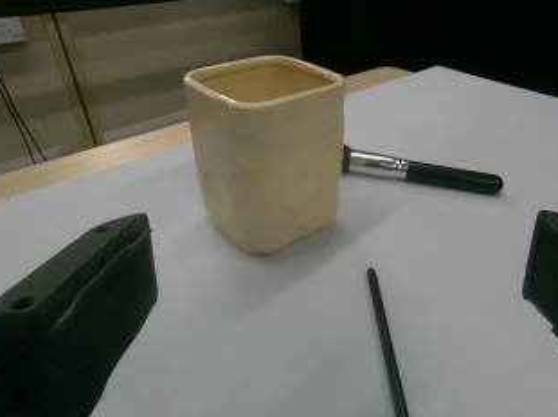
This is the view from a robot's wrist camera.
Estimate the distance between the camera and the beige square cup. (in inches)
8.9
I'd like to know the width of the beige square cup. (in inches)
3.8
